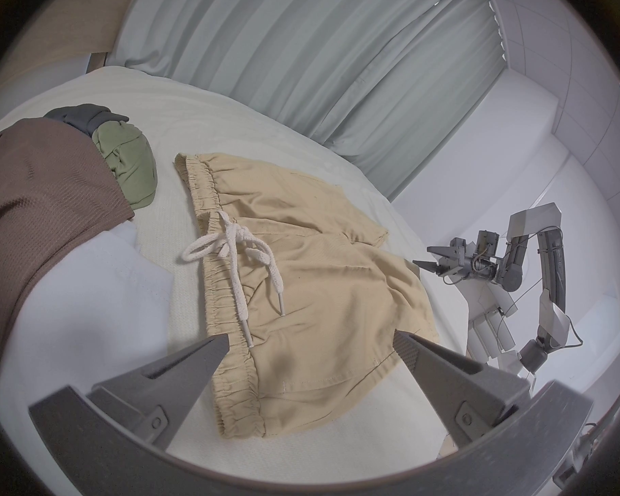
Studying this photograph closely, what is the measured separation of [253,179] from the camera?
0.703ft

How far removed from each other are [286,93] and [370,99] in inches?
24.97

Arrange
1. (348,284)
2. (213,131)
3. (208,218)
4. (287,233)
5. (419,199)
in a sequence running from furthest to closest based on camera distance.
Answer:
1. (419,199)
2. (213,131)
3. (348,284)
4. (287,233)
5. (208,218)

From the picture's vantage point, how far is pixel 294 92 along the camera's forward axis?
85.9 cm

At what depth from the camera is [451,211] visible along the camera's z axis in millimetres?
1680

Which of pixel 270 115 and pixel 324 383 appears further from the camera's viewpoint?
pixel 270 115

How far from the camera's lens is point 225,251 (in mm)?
145

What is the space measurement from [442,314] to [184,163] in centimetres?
69.1

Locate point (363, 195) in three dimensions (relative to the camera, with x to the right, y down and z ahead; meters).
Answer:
(0.246, -0.240, 0.770)

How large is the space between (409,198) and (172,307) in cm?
237.4

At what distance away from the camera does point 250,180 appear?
21.1 cm

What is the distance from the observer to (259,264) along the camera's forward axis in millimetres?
156

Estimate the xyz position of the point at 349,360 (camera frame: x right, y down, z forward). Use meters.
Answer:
(0.040, 0.114, 0.158)

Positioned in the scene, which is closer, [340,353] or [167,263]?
[167,263]

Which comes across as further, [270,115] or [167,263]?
[270,115]

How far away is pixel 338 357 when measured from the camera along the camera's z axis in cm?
15.4

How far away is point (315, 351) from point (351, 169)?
1.199 meters

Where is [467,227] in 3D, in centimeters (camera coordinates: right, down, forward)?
(185.8, -24.5, 164.6)

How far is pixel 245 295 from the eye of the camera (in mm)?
137

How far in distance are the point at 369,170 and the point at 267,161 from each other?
1.554 m

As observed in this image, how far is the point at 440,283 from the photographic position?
0.624m

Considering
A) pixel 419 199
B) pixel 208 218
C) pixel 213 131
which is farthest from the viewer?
pixel 419 199

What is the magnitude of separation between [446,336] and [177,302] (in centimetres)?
55.7
